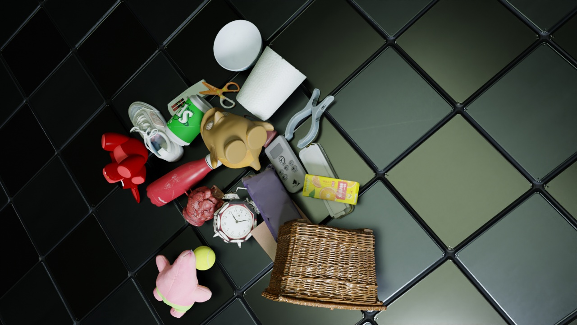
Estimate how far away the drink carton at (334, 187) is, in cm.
103.9
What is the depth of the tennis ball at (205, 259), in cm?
114.4
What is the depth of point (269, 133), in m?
1.149
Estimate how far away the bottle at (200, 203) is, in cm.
115.6
